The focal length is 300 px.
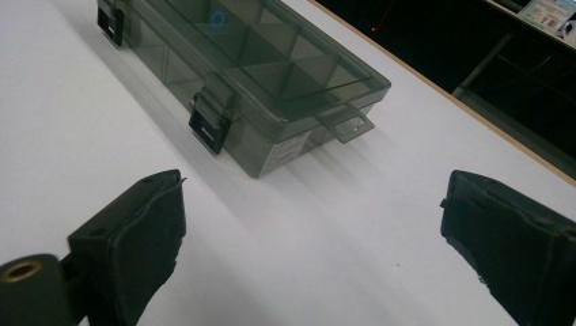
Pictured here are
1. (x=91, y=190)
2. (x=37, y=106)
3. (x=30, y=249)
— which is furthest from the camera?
(x=37, y=106)

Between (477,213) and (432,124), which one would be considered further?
(432,124)

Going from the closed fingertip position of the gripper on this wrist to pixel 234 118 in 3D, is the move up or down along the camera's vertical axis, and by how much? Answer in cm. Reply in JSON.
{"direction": "up", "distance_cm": 3.0}

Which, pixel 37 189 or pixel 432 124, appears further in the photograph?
pixel 432 124

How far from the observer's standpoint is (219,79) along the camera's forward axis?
0.15 m

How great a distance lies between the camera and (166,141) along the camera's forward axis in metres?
0.17

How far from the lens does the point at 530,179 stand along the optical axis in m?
0.32

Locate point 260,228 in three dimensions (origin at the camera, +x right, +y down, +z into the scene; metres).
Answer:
(-0.014, 0.034, 0.151)

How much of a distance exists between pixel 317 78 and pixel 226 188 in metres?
0.12

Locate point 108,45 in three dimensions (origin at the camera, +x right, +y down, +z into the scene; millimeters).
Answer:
(-128, -84, 209)

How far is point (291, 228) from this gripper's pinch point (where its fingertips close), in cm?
5.4

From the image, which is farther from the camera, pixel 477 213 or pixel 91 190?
pixel 91 190

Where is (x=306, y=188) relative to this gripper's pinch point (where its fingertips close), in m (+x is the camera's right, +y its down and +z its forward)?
(0.003, 0.009, 0.071)

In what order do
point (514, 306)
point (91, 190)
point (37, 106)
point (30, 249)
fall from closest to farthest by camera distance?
1. point (514, 306)
2. point (30, 249)
3. point (91, 190)
4. point (37, 106)

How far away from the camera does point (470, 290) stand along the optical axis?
0.574ft

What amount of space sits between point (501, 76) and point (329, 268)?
68.33 inches

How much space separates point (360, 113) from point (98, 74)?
17.2 cm

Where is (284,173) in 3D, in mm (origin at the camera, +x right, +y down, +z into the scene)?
(-2, 6, 185)

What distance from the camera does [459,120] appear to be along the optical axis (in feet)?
1.18

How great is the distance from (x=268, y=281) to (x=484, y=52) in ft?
5.36

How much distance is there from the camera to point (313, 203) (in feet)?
0.58

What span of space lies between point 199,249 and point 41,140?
0.09 meters

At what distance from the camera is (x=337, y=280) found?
14.7cm

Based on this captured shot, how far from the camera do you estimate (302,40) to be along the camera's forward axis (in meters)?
0.26

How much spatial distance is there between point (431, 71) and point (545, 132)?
65.3 centimetres

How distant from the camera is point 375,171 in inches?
8.74

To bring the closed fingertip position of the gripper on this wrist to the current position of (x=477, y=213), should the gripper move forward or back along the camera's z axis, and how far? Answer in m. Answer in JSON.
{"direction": "back", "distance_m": 0.033}
